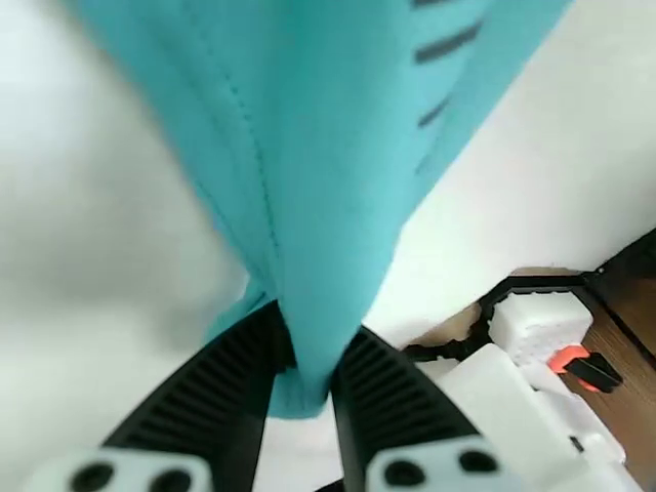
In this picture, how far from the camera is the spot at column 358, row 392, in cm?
That's 9.5 centimeters.
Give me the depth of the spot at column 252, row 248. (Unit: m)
The depth is 0.125 meters.
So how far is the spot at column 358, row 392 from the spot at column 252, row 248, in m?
0.050 meters
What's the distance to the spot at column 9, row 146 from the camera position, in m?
About 0.096 meters.
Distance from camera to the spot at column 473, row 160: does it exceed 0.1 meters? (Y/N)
Y
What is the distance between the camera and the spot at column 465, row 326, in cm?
23.2 centimeters from the camera.
